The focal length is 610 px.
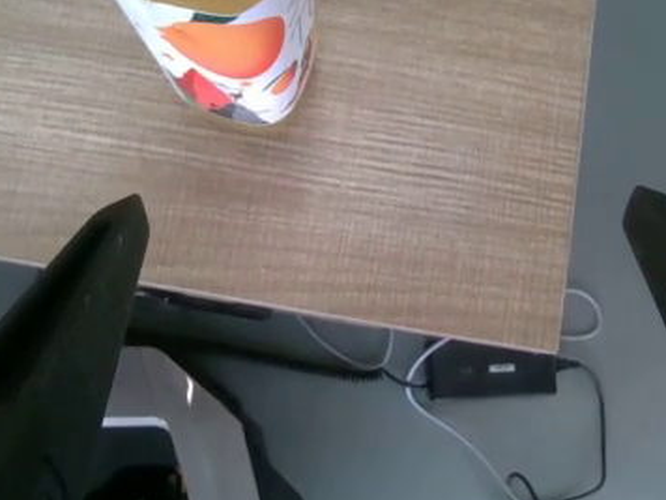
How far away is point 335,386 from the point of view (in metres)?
0.990

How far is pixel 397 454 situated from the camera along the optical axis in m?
0.979

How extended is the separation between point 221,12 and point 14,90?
17.6 cm

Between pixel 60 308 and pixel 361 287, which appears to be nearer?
pixel 60 308

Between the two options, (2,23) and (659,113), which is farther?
(659,113)

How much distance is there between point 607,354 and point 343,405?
0.445 m

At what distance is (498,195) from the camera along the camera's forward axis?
29.8cm

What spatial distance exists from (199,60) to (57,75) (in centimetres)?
12.7

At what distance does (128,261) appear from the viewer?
109 mm

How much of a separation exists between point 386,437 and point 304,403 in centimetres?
14.2

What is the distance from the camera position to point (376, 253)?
29.2 cm

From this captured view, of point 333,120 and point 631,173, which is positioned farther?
point 631,173

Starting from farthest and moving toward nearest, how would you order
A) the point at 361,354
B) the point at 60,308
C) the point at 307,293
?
the point at 361,354 > the point at 307,293 > the point at 60,308

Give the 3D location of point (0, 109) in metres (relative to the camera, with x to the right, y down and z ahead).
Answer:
(-0.162, -0.069, 0.296)

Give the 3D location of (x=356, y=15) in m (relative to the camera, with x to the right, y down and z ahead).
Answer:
(0.012, -0.119, 0.309)

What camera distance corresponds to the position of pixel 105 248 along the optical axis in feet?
0.331

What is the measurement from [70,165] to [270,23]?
15.1cm

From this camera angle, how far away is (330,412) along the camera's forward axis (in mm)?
985

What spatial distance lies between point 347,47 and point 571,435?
2.883 ft

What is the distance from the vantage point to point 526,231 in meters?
0.296

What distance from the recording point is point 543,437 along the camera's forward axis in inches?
38.81

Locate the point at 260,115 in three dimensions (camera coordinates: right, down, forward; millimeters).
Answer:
(-32, -59, 268)

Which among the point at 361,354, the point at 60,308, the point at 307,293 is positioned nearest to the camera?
the point at 60,308
